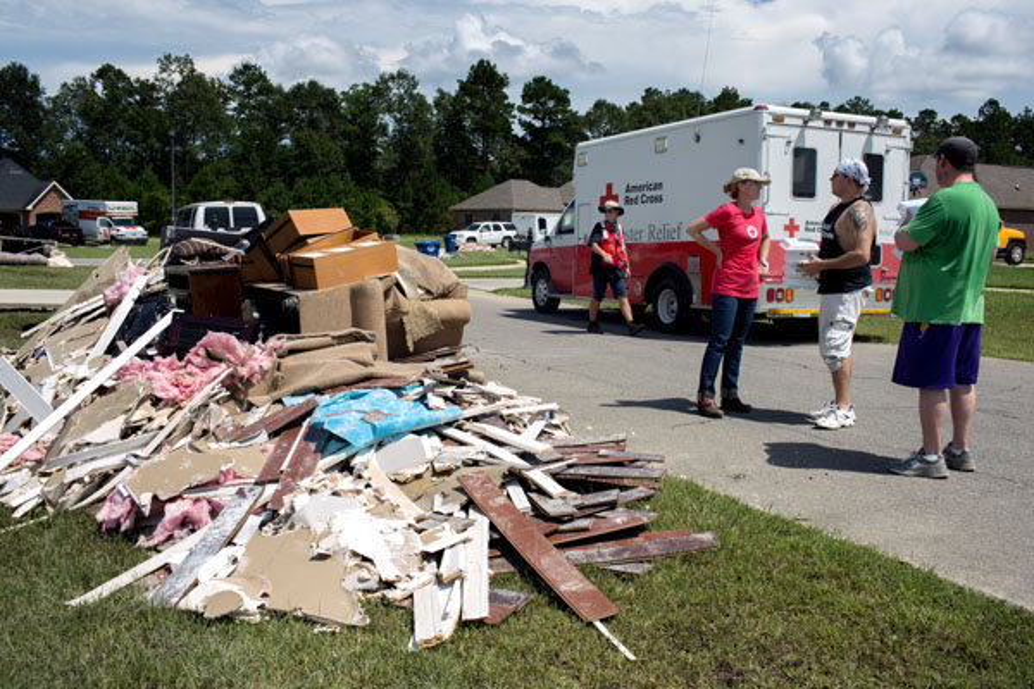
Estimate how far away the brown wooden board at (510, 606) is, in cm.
374.6
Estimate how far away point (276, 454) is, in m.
5.07
